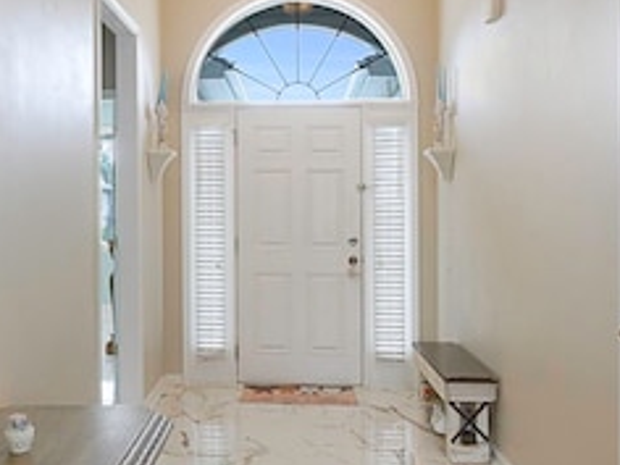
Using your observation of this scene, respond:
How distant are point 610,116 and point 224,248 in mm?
3696

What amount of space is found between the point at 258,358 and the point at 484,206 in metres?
2.23

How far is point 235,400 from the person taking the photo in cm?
564

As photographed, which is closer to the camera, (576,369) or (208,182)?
(576,369)

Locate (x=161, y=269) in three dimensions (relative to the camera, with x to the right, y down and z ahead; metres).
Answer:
(-1.09, 0.27, 5.94)

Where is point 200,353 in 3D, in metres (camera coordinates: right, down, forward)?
(-0.83, 0.90, 6.12)

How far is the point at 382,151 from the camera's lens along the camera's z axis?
6.16 meters

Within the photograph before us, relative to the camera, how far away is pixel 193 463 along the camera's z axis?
4.24 m

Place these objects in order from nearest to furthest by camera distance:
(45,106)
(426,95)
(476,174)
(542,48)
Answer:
(45,106) < (542,48) < (476,174) < (426,95)

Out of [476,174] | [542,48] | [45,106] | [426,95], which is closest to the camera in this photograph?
[45,106]

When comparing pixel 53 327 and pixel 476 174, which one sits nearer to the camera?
pixel 53 327

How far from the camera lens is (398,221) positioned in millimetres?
6167

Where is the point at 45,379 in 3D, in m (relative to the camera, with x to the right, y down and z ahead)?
(-0.96, 0.54, 2.90)

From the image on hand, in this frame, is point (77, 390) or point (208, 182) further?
point (208, 182)

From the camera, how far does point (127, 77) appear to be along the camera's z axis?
5175 mm

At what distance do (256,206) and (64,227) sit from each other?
2970 millimetres

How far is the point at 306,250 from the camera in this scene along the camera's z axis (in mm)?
6175

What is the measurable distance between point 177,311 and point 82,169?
8.85ft

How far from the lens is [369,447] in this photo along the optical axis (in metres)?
4.66

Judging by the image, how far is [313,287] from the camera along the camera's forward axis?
6186mm

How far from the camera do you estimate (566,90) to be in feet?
10.9

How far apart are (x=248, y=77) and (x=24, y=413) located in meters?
4.33

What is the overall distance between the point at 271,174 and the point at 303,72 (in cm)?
81
